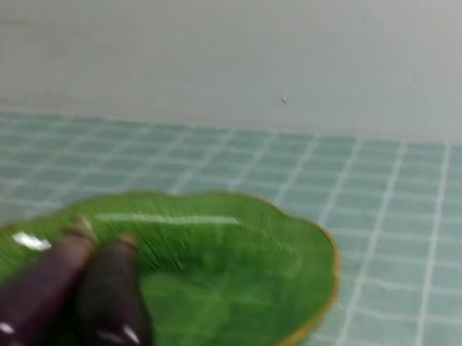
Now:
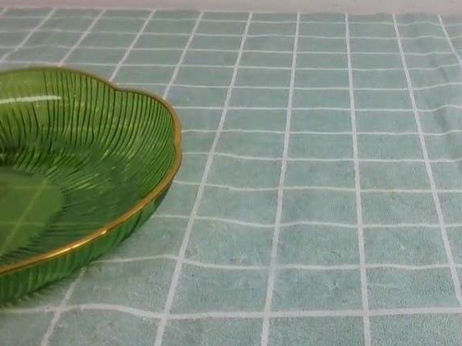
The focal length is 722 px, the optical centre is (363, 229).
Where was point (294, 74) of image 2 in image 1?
[440, 206]
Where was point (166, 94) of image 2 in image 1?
[324, 218]
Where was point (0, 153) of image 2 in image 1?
[180, 263]
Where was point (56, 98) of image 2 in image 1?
[233, 220]
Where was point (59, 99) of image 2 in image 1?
[236, 221]
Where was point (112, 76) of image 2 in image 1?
[279, 199]
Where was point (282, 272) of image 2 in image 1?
out of view
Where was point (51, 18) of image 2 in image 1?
[229, 139]
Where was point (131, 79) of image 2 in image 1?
[295, 201]
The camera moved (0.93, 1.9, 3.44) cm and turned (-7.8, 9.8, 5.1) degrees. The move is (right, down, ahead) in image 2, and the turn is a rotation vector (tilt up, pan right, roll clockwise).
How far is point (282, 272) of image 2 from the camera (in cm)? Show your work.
Match in image 1: out of view, so can't triangulate
Depth ≈ 37.7 cm
